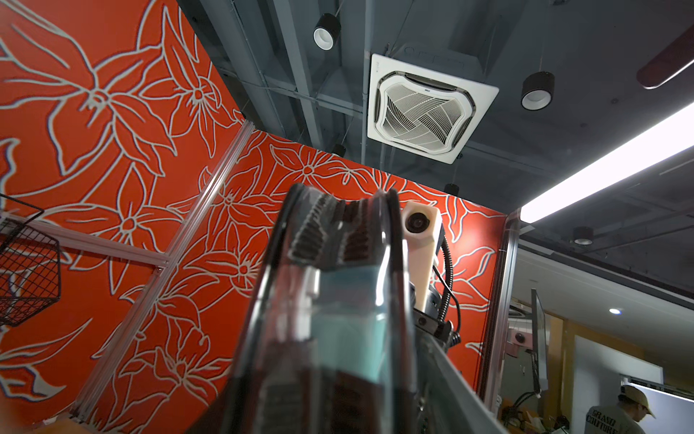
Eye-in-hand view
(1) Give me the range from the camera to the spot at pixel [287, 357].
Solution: Approximately 61 mm.
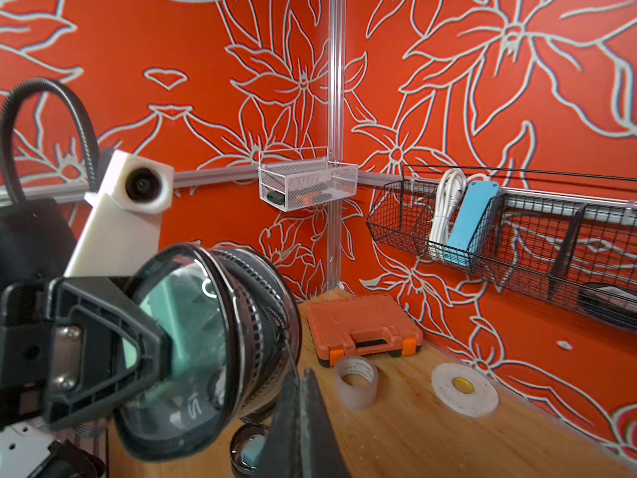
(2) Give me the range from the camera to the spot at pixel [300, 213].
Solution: Approximately 893 mm.
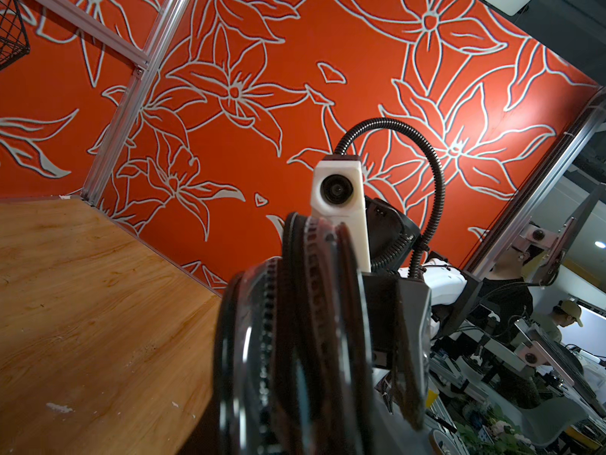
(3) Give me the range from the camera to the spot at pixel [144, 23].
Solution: Approximately 620 mm.
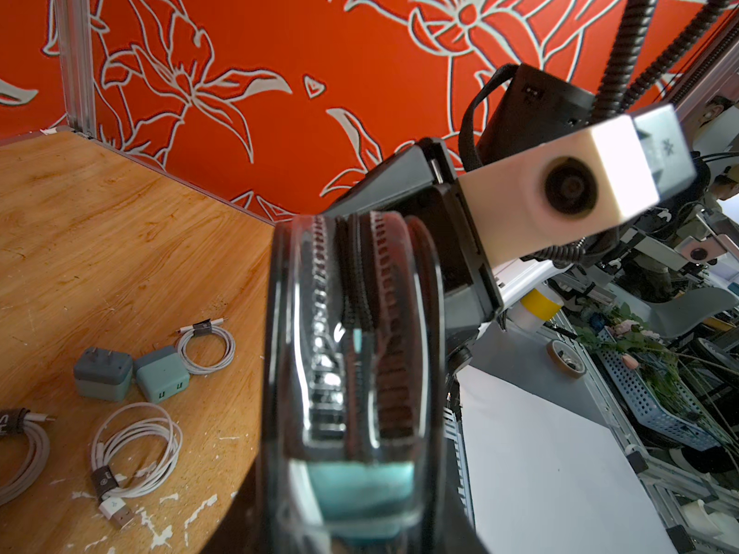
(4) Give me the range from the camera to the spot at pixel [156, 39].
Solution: Approximately 548 mm.
